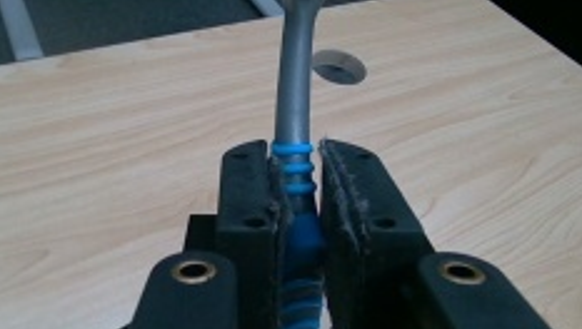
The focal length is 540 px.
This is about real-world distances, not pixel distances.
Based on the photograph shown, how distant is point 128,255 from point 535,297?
0.250 m

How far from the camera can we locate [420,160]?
0.416m

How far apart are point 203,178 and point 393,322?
288 mm

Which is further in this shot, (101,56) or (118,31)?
(118,31)

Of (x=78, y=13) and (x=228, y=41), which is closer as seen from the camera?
(x=228, y=41)

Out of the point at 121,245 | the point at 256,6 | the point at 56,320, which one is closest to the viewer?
the point at 56,320

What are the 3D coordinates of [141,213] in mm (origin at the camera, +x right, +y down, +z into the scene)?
(-93, 30, 327)

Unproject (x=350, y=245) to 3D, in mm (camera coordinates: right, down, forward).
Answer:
(9, 12, 82)

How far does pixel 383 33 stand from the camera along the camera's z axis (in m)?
0.531

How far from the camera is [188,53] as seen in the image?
17.54 inches

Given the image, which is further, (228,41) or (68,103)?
(228,41)

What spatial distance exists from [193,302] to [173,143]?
0.318m

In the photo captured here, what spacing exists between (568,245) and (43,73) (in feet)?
1.298

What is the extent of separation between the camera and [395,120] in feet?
1.452

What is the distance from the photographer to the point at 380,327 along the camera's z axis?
0.080 metres

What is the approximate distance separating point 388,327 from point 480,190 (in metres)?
0.350

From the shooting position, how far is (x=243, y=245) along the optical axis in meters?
0.078

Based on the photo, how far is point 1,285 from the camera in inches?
10.87

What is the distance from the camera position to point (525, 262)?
0.369 meters

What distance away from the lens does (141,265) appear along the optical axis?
0.997 feet

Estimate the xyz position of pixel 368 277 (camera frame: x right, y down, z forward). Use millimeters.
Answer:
(11, 16, 78)

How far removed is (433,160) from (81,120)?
260 millimetres

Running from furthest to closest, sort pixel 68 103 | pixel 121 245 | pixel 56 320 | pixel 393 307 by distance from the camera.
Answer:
pixel 68 103
pixel 121 245
pixel 56 320
pixel 393 307
